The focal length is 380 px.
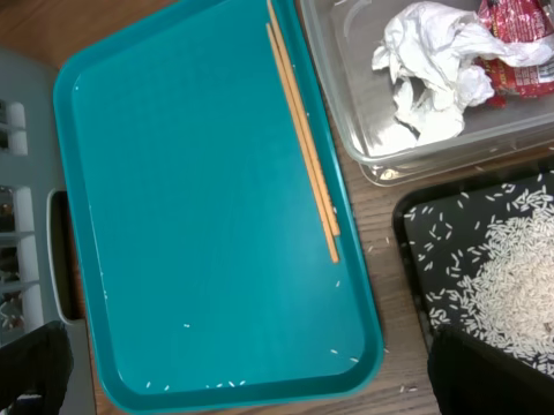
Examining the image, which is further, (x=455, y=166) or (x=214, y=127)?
(x=214, y=127)

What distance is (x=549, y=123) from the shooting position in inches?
8.81

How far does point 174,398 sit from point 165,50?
372 millimetres

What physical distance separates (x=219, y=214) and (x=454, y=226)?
212mm

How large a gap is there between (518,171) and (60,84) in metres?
0.483

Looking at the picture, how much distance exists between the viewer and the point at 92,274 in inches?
16.19

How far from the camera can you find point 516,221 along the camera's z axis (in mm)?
306

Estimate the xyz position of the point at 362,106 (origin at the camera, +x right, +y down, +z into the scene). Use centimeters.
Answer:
(7.6, -9.0, 34.1)

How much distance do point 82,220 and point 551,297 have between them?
1.476 ft

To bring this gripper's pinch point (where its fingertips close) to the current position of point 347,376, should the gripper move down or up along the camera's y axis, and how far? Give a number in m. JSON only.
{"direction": "down", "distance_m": 0.114}

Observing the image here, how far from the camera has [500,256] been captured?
0.307m

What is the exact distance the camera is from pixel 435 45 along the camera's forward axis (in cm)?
28.1

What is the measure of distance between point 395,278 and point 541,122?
16.2cm

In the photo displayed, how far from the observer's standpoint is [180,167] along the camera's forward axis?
392 mm

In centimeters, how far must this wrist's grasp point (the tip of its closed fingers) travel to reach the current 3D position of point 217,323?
29.5

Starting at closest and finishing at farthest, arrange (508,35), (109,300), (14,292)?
(508,35)
(14,292)
(109,300)

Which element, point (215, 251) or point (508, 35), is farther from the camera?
point (215, 251)

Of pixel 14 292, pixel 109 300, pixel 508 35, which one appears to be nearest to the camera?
pixel 508 35

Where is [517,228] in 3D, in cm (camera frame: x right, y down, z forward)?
(18.7, 1.7, 30.5)

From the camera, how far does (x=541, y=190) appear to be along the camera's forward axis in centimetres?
30.3

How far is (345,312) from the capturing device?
33.9cm

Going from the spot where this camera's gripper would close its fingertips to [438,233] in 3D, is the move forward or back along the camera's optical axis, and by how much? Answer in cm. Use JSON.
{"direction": "forward", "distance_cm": 22.7}

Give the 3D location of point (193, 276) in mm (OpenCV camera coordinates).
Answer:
(-87, 71, 382)

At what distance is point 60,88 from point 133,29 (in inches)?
4.67

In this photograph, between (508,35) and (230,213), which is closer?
(508,35)

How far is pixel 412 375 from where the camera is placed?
0.323 metres

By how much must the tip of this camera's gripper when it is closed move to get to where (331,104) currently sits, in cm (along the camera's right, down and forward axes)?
(4.6, -10.7, 17.4)
